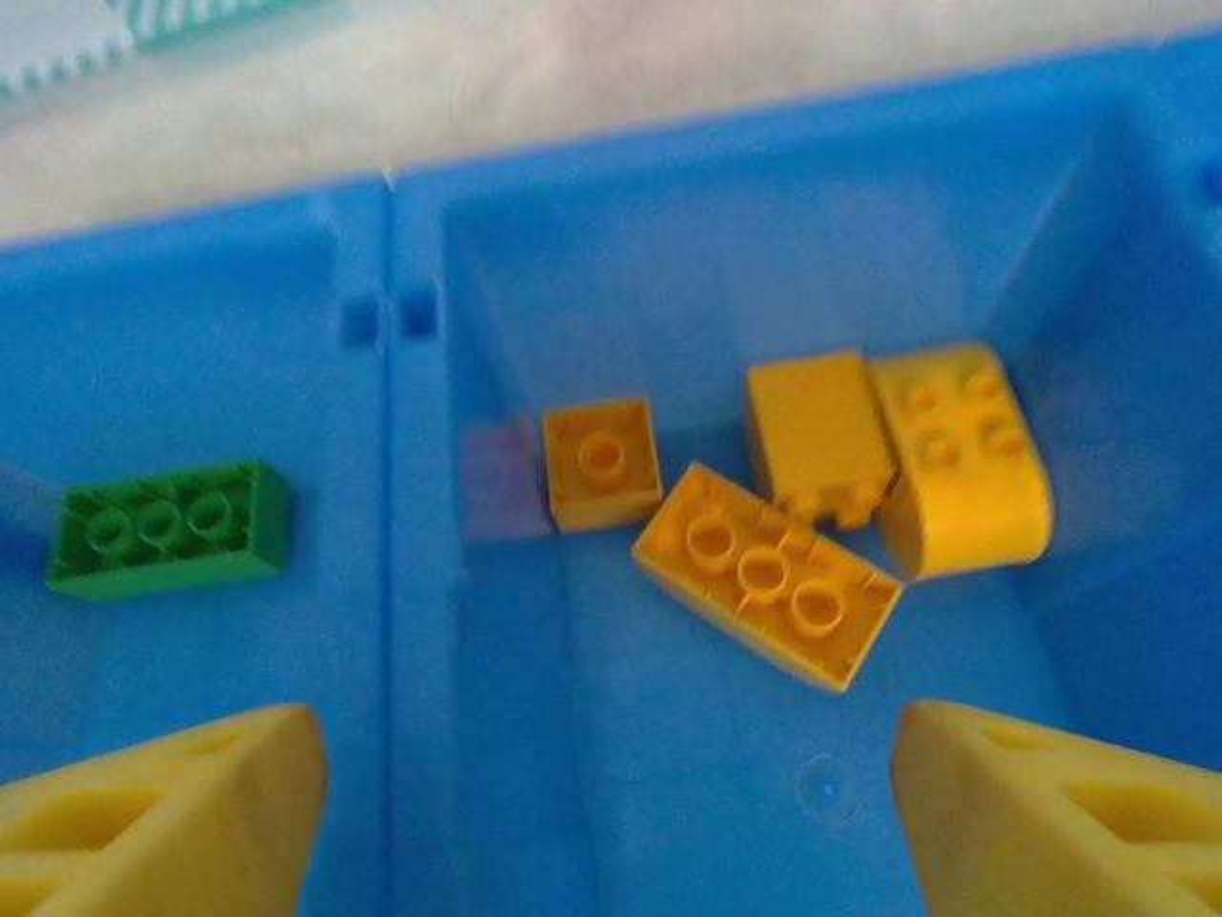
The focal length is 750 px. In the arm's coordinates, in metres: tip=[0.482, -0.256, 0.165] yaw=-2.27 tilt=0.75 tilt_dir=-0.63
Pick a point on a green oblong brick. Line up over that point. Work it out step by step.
Green oblong brick: pixel (168, 530)
Spot straight below the gripper: (632, 712)
Gap right in the image ≈ -0.137 m
Gap up in the image ≈ 0.051 m
Image right, in the arm's axes = (cos(yaw), sin(yaw)) = (cos(-2.27), sin(-2.27)) = (-0.644, -0.765)
Image up, in the arm's axes = (-sin(yaw), cos(yaw)) = (0.765, -0.644)
Move = gap right × image right + gap up × image up = -0.137 × (-0.644, -0.765) + 0.051 × (0.765, -0.644) = (0.127, 0.072) m
New position = tip + move = (0.482, -0.256) + (0.127, 0.072) = (0.609, -0.184) m
Length of the move = √(0.127² + 0.072²) = 0.146 m
Already lined up (within 0.02 m)? 0.146 ≥ 0.02, so no
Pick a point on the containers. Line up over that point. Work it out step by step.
Containers: pixel (392, 383)
Spot straight below the gripper: (632, 712)
Gap right in the image ≈ -0.039 m
Gap up in the image ≈ 0.059 m
Image right, in the arm's axes = (cos(yaw), sin(yaw)) = (cos(-2.27), sin(-2.27)) = (-0.644, -0.765)
Image up, in the arm's axes = (-sin(yaw), cos(yaw)) = (0.765, -0.644)
Move = gap right × image right + gap up × image up = -0.039 × (-0.644, -0.765) + 0.059 × (0.765, -0.644) = (0.070, -0.008) m
New position = tip + move = (0.482, -0.256) + (0.070, -0.008) = (0.552, -0.264) m
Length of the move = √(0.070² + (-0.008)²) = 0.070 m
Already lined up (within 0.02 m)? 0.070 ≥ 0.02, so no
